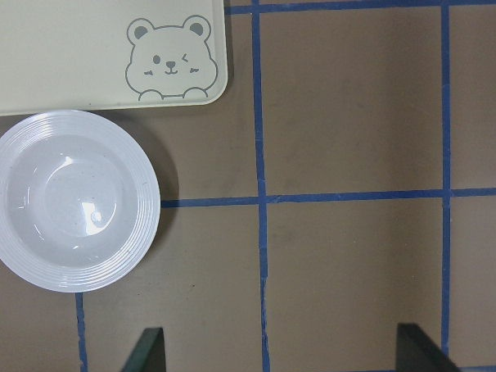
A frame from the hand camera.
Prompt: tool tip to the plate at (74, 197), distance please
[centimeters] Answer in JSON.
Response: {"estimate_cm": 41.0}

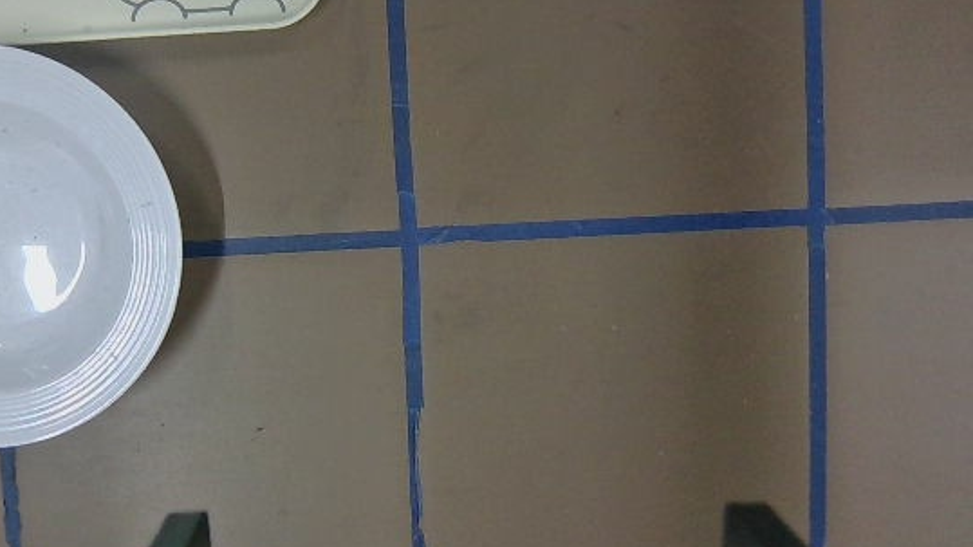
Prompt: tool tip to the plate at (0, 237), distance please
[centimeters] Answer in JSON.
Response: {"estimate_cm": 41.1}

